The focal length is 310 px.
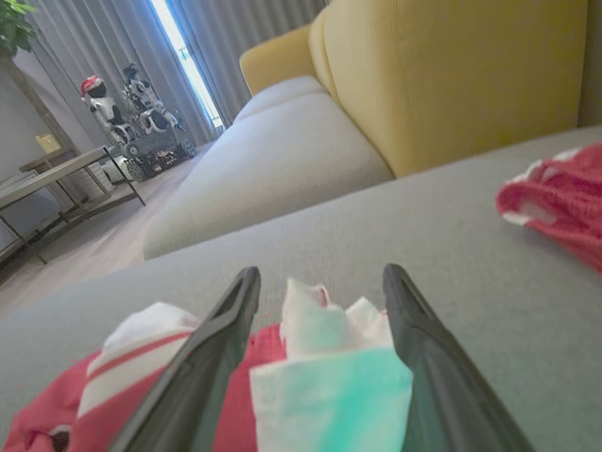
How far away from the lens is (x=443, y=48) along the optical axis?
0.446 metres

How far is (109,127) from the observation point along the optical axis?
3.332 meters

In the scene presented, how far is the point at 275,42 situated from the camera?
103.34 inches

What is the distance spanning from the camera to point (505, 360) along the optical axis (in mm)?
158

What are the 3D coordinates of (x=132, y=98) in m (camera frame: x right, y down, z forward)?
(-1.669, -1.252, 3.214)

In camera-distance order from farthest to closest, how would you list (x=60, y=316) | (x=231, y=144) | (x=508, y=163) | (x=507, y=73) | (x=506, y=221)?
1. (x=231, y=144)
2. (x=507, y=73)
3. (x=60, y=316)
4. (x=508, y=163)
5. (x=506, y=221)

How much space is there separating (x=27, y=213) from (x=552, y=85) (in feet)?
9.746

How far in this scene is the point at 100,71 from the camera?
11.341ft

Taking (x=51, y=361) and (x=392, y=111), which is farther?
(x=392, y=111)

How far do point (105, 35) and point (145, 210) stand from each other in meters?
2.322

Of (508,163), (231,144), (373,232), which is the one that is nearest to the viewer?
(373,232)

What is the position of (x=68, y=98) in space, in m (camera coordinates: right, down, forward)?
(-2.557, -1.399, 3.556)

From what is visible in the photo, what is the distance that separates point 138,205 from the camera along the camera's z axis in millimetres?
2410

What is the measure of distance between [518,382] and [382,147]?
56.1 centimetres

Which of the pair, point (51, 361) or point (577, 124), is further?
point (577, 124)

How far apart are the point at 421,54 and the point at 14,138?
11.579ft

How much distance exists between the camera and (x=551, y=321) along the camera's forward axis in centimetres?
16.6

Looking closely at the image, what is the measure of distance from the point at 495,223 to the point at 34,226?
291.8cm

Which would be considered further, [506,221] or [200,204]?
[200,204]

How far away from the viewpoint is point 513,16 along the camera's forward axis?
42.2 centimetres

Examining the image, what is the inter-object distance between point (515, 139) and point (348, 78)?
1.747 feet

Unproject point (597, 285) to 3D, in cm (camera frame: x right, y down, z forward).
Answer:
(18.2, 3.6, 17.4)

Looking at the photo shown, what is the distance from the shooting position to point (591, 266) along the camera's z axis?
0.183 metres
